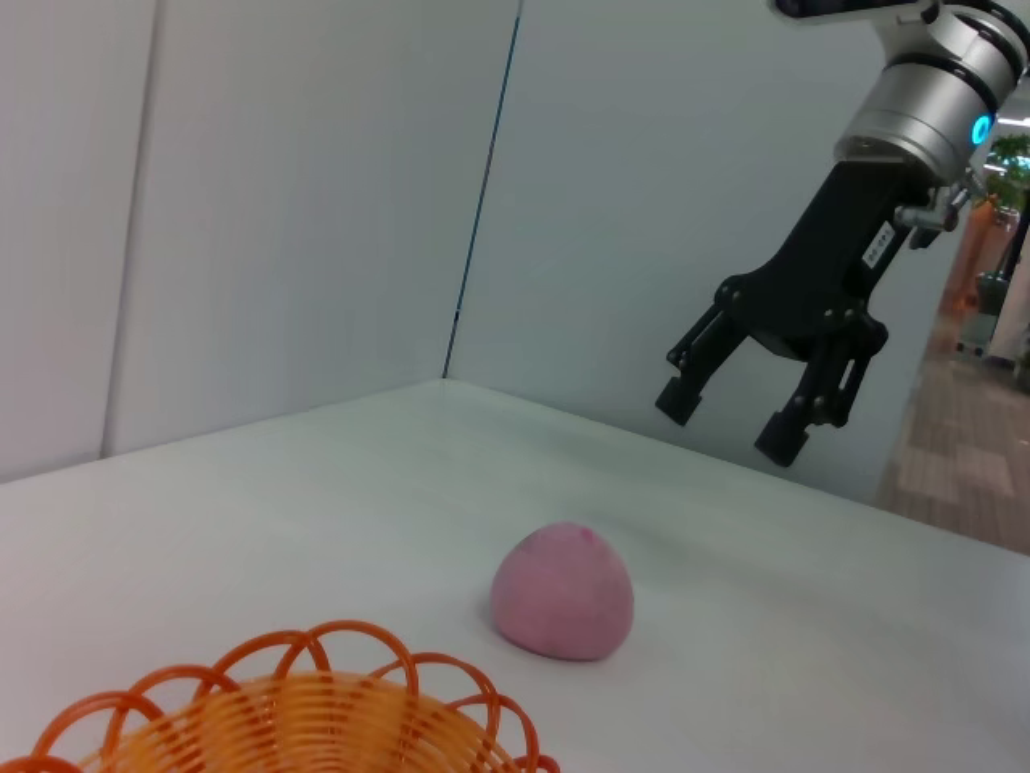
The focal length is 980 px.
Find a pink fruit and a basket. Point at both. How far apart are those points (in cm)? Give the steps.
Pink fruit: pixel (564, 588), depth ≈ 42.1 cm
Basket: pixel (316, 720), depth ≈ 31.7 cm
Offset across the image ≈ 8.8 cm
Depth offset = 42.1 - 31.7 = 10.4 cm
Straight-line distance = sqrt(offset across the image^2 + depth offset^2) = sqrt(8.8^2 + 10.4^2) = 13.6 cm
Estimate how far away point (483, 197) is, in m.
0.88
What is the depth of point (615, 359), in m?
0.86
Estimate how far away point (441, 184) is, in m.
0.81
